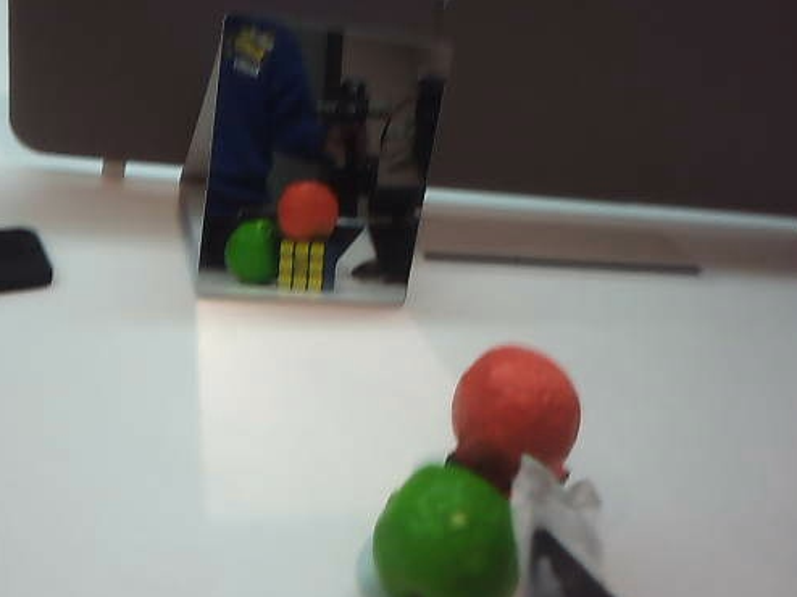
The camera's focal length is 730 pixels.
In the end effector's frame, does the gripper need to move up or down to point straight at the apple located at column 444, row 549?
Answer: Down.
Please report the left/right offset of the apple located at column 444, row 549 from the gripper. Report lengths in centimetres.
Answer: Right 7.3 cm.
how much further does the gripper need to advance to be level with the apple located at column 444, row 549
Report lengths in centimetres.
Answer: 19.2 cm.
